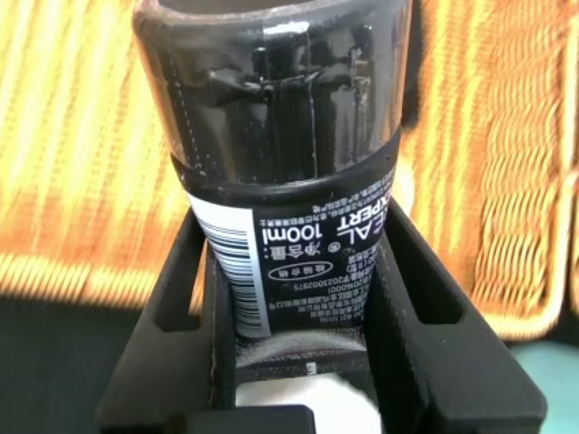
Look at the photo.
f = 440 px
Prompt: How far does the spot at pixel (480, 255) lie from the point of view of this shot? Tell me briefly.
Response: Roughly 33.1 cm from the viewpoint.

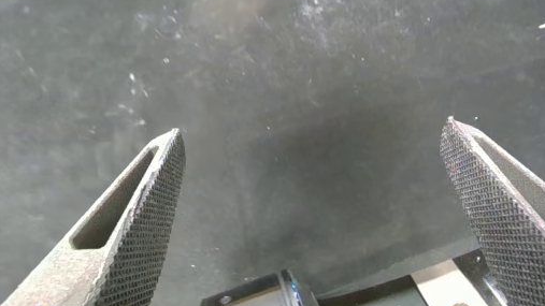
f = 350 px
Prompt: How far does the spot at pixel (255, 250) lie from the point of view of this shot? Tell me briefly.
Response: Roughly 32.0 cm from the viewpoint.

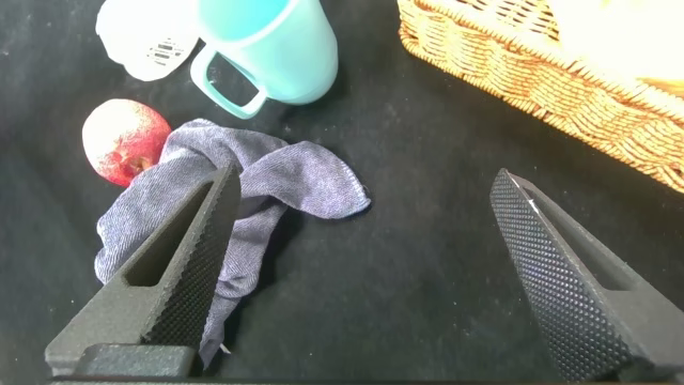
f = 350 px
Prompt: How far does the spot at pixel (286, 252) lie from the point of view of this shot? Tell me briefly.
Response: Roughly 26.8 cm from the viewpoint.

